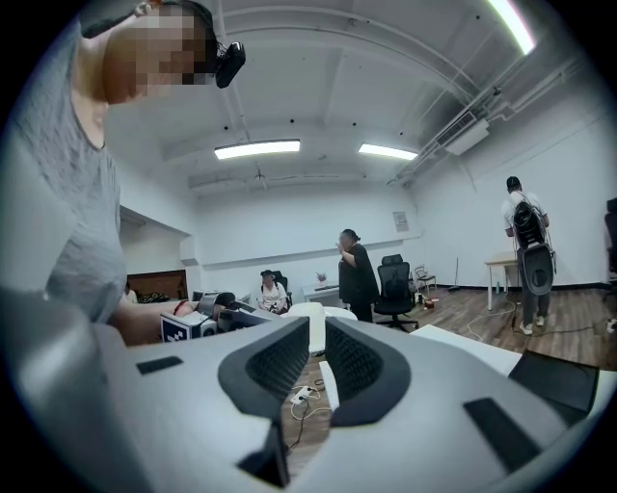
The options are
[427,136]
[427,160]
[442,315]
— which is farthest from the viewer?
[427,160]

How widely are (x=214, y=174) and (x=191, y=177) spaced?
527 mm

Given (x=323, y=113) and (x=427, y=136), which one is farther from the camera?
(x=427, y=136)

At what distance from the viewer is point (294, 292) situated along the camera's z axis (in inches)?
110.88

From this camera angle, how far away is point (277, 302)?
2.20 meters

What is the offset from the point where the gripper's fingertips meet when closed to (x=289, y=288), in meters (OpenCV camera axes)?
(-0.465, 0.821, 2.705)

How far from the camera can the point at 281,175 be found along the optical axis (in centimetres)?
264.4

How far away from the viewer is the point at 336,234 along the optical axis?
306.4cm

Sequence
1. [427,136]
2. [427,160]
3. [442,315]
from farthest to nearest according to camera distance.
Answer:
[427,160], [427,136], [442,315]

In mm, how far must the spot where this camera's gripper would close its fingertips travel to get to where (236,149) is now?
2149

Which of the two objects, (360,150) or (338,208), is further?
(338,208)

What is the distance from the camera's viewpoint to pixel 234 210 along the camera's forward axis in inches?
110.41

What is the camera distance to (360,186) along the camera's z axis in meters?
3.33

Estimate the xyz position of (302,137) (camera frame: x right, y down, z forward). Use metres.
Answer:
(-0.181, -1.733, 2.036)

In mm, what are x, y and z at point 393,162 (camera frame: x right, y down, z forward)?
(1845, -1896, 2846)

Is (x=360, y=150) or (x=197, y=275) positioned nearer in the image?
(x=360, y=150)

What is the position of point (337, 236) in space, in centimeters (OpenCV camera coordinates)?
(51.9, -17.4, 306.0)

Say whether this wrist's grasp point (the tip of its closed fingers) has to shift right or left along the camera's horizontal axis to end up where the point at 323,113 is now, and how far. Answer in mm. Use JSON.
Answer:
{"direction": "right", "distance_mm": 156}

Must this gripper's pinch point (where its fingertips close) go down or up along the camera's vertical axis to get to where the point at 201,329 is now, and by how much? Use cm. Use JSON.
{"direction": "down", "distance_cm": 5.1}

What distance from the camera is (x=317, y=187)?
3.15 meters

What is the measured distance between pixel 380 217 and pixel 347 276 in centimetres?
238.1

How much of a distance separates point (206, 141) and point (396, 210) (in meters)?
4.26

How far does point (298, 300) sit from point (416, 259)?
3133mm

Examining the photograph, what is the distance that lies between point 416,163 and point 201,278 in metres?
5.14

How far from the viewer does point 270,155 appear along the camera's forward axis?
2.34m

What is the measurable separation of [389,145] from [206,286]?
468.2 cm

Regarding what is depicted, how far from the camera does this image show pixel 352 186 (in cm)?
329.0
